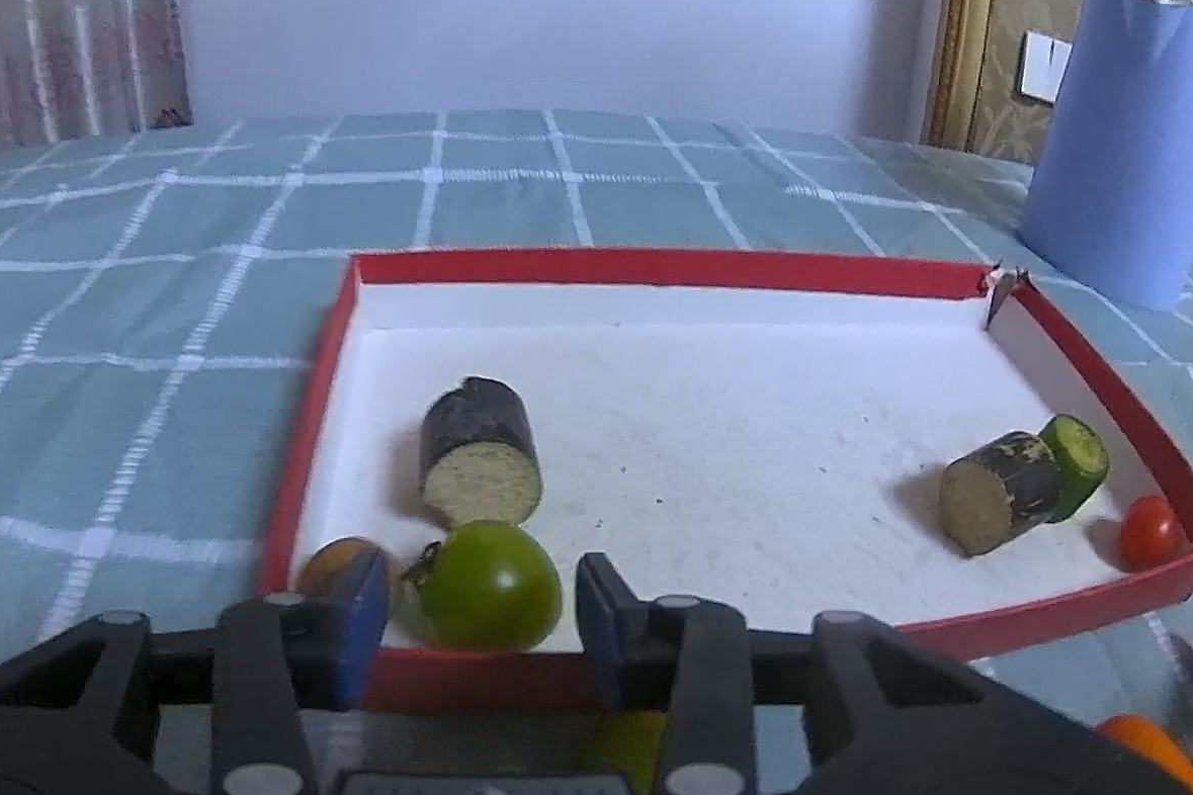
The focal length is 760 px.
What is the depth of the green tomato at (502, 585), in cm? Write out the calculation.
Actual size: about 3.4 cm
Edge pixels: (414, 585), (560, 585)
Apparent size = 560 - 414 = 146 px
Depth = focal length * actual size / apparent size = 760 * 3.4 / 146 = 17.7 cm
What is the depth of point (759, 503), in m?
0.230
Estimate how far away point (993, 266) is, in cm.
30.7
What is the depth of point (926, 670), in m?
0.076
